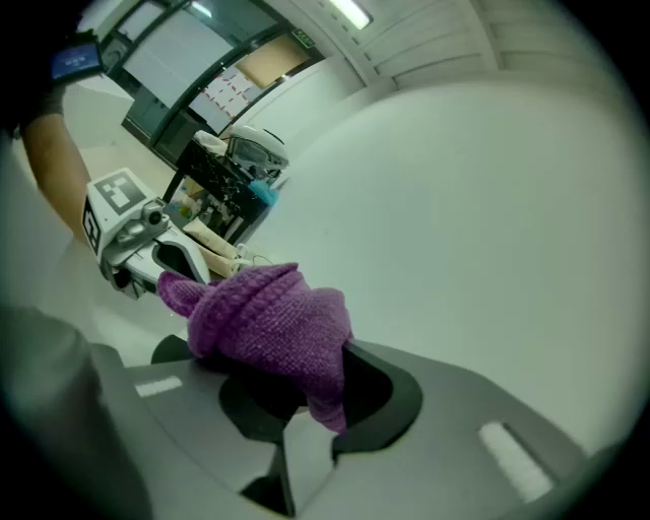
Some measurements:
camera depth of the point at (384,317): 17.2 centimeters
which nearer the point at (408,182) vs the point at (299,129): The point at (408,182)
the point at (375,338) to the point at (408,182) dist: 29.2 centimeters
estimated depth of the point at (375,338): 16.4 centimeters
closer one (the point at (324,222), the point at (334,242)): The point at (334,242)
